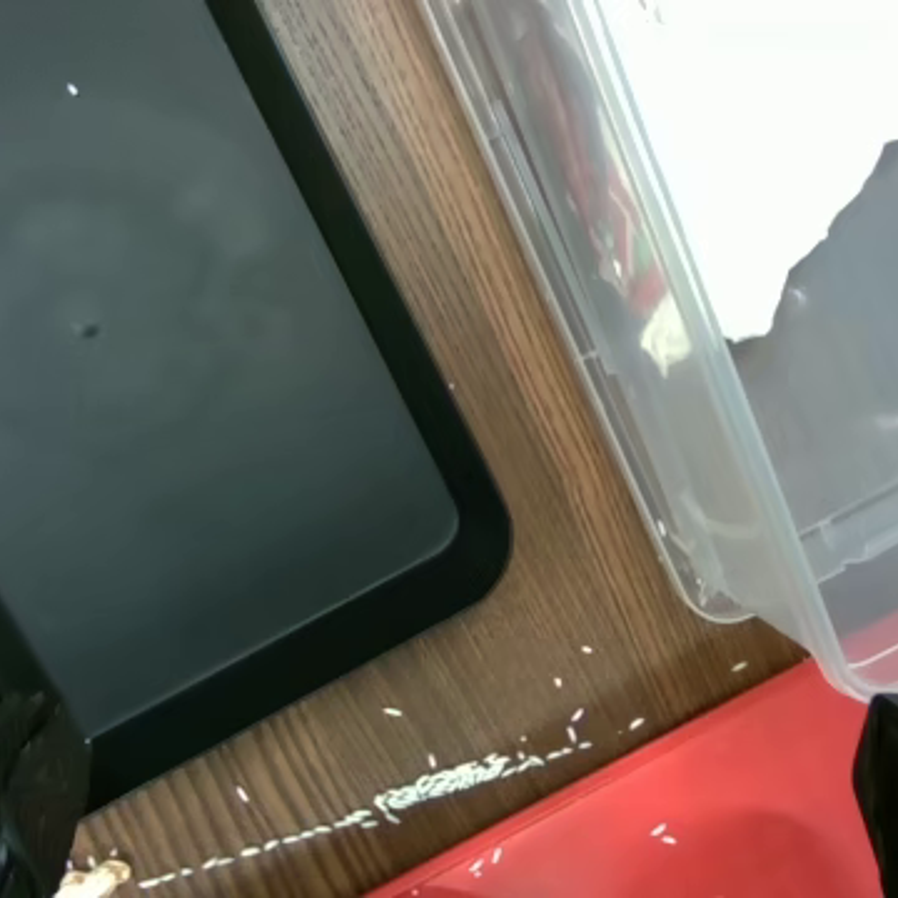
Input: How far am I from the red tray at pixel (719, 799), measured at the fingertips?
A: 15.6 cm B: 48.2 cm C: 27.4 cm
Output: C
Input: From the wrist camera view, how far is the napkin at pixel (769, 125) from the fingertips?
A: 47.2 cm B: 27.4 cm
Output: B
